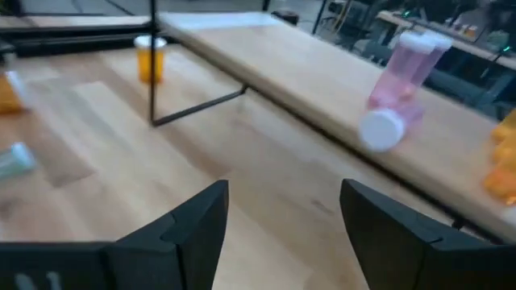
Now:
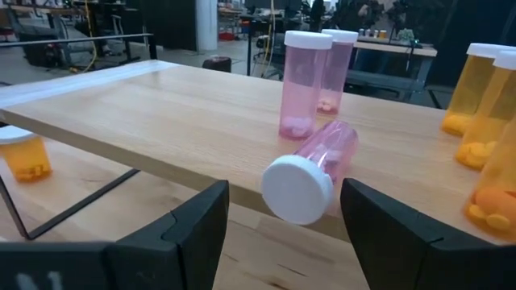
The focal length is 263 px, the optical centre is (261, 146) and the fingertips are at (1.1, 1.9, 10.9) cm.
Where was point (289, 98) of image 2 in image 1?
[384, 81]
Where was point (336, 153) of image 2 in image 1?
[408, 121]
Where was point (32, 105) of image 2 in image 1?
[199, 33]
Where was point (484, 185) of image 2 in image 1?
[499, 171]
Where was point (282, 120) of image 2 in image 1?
[374, 93]
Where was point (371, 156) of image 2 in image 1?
[426, 133]
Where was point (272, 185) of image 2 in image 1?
[370, 123]
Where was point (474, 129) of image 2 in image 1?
[509, 137]
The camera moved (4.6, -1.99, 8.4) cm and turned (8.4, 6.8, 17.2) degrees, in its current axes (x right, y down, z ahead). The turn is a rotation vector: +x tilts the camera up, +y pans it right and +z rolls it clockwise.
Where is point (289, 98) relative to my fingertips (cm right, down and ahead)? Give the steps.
In image 1: (384, 81)
Lens distortion: small
Corrected for the turn = (384, 81) rotated by (-8.4, -6.8, -17.2) degrees = (328, 96)
Disparity in x = 328 - 289 = 39 px
Pixels from centre = 328 - 261 = 67 px
Depth = (focal length * move right - pixels from centre * move ahead) / disparity = (263 * 4.6 - 67 * 8.4) / 39 = (1209.8 - 562.8) / 39 = 647 / 39 = 16.6 cm
Right of the camera = (x - centre x) * depth / focal length = (289 - 261) * 16.6 / 263 = 1.8 cm
Down from the camera = (y - centre y) * depth / focal length = (98 - 146) * 16.6 / 263 = -3.0 cm
From the fingertips = (right, down, depth) - fingertips = (1.8, -3.0, 16.6) - (1.1, 1.9, 10.9) = (0.7, -4.9, 5.7) cm
Between the fingers? no
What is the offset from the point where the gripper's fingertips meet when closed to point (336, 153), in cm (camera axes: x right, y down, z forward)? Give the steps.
In image 1: (408, 121)
Lens distortion: small
Corrected for the turn = (408, 121) rotated by (-8.4, -6.8, -17.2) degrees = (361, 124)
Disparity in y = 124 - 153 = -29 px
Pixels from centre = 124 - 146 = -22 px
Depth = (focal length * move down - pixels from centre * move ahead) / disparity = (263 * (-1.99) - (-22) * 8.4) / (-29) = (-523.37 - (-184.8)) / (-29) = -338.57 / (-29) = 11.7 cm
Right of the camera = (x - centre x) * depth / focal length = (336 - 261) * 11.7 / 263 = 3.3 cm
Down from the camera = (y - centre y) * depth / focal length = (153 - 146) * 11.7 / 263 = 0.3 cm
From the fingertips = (right, down, depth) - fingertips = (3.3, 0.3, 11.7) - (1.1, 1.9, 10.9) = (2.2, -1.6, 0.8) cm
Between the fingers? maybe
